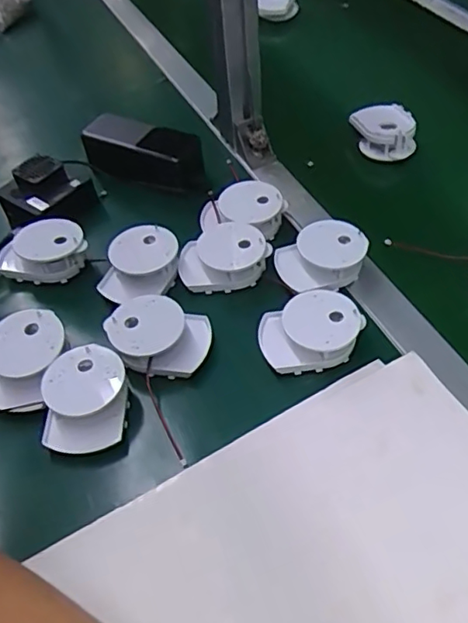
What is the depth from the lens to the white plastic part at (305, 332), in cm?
48.3
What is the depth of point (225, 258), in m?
0.53
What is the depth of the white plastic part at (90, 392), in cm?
45.5
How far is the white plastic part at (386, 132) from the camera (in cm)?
67.0
